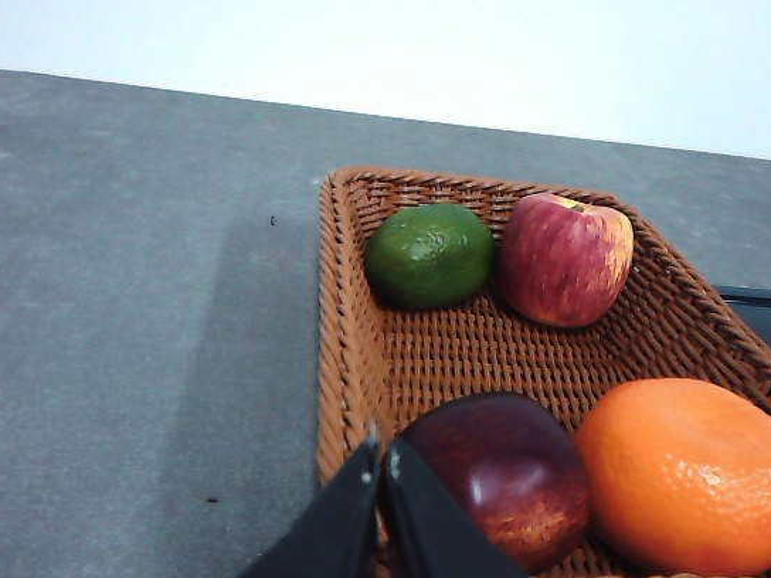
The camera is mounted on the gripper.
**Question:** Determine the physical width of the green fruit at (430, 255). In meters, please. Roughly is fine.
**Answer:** Looks like 0.07 m.

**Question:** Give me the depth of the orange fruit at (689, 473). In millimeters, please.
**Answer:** 208 mm, roughly.

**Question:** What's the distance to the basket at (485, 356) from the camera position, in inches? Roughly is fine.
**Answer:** Looks like 13 in.

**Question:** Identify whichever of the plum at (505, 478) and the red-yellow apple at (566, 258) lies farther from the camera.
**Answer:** The red-yellow apple is more distant.

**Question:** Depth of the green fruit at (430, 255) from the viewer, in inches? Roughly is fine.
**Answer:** I'd say 13 in.

